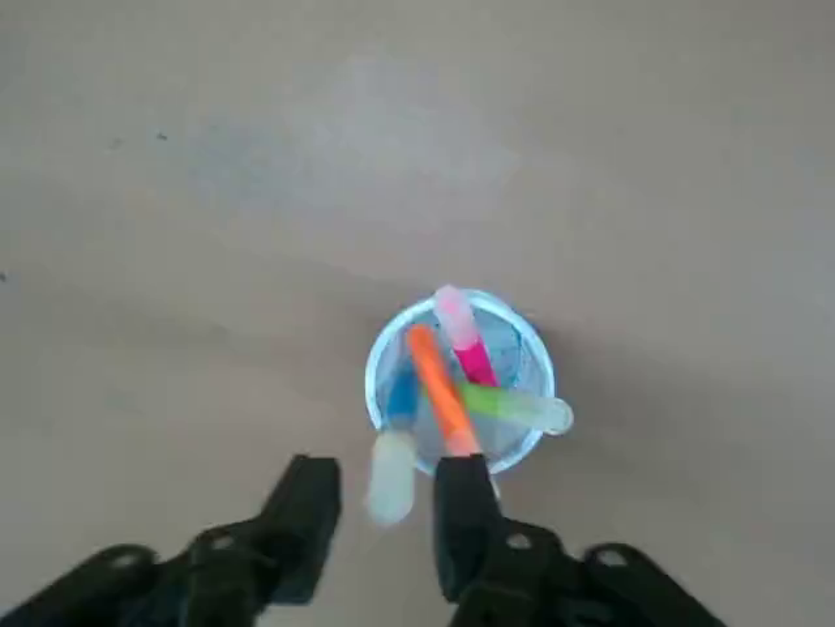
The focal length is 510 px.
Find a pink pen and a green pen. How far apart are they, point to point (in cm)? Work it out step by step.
Pink pen: at (479, 366), depth ≈ 24.2 cm
Green pen: at (543, 414), depth ≈ 22.7 cm
Gap across the image ≈ 3.4 cm
Depth gap = 24.2 - 22.7 = 1.5 cm
Distance = sqrt(gap across the image^2 + depth gap^2) = sqrt(3.4^2 + 1.5^2) = 3.7 cm
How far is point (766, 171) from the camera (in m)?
0.298
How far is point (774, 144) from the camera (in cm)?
29.5
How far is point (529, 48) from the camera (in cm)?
30.4
